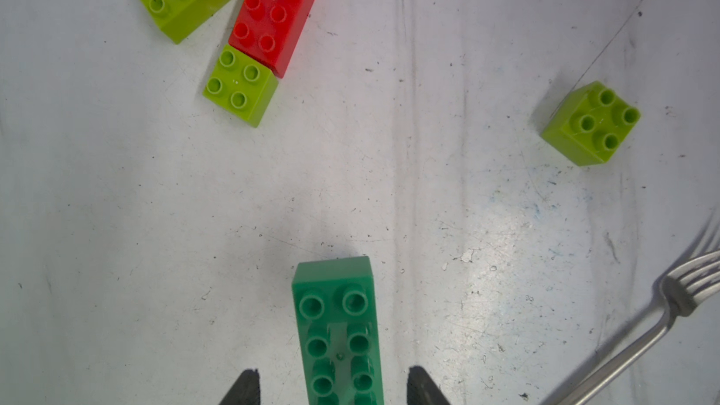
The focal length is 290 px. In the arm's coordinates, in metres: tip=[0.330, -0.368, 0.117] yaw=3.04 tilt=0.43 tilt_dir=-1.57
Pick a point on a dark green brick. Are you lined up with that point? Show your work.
Dark green brick: pixel (340, 344)
Spot straight below the gripper: (329, 345)
Offset right in the image ≈ 0.004 m
Offset up in the image ≈ -0.001 m
Image right, in the arm's axes = (cos(yaw), sin(yaw)) = (cos(3.04), sin(3.04)) = (-0.995, 0.101)
Image up, in the arm's axes = (-sin(yaw), cos(yaw)) = (-0.101, -0.995)
Move = offset right × image right + offset up × image up = 0.004 × (-0.995, 0.101) + (-0.001) × (-0.101, -0.995) = (-0.004, 0.001) m
Target = tip + move = (0.330, -0.368) + (-0.004, 0.001) = (0.326, -0.367) m
Length of the move = √((-0.004)² + 0.001²) = 0.004 m
Lined up (within 0.02 m)? 0.004 < 0.02, so yes
